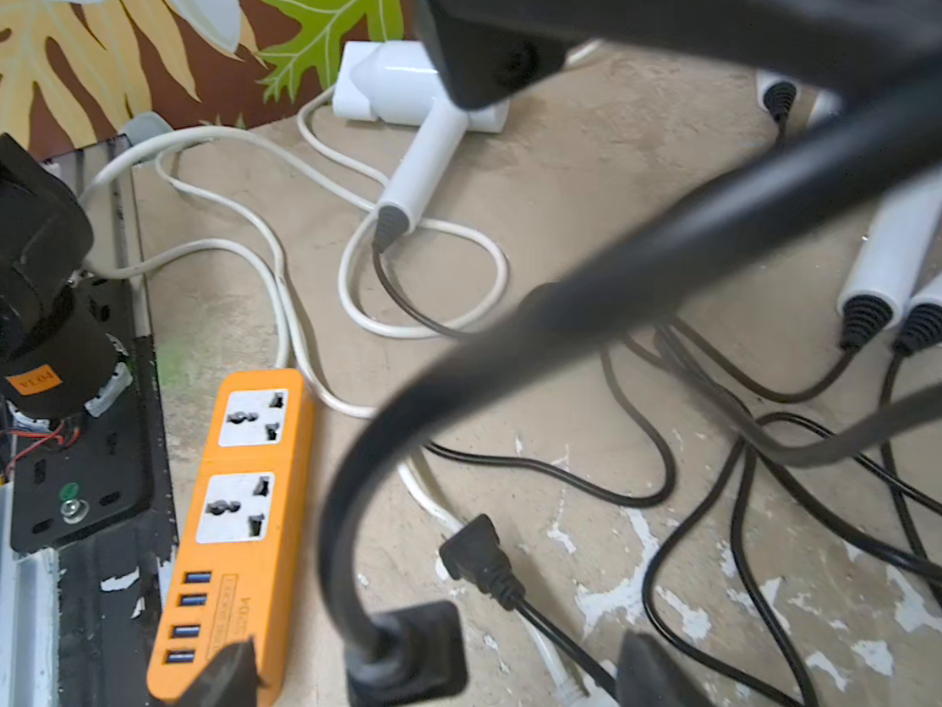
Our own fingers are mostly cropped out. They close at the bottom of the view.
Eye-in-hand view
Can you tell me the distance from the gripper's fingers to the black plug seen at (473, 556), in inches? around 6.5 in
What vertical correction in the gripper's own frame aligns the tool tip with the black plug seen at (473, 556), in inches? down: 4.1 in
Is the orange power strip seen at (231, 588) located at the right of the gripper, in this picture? no
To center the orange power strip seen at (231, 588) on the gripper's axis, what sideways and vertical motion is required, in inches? left: 3.7 in / down: 4.6 in
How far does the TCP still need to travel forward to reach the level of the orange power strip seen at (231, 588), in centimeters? around 12.2 cm
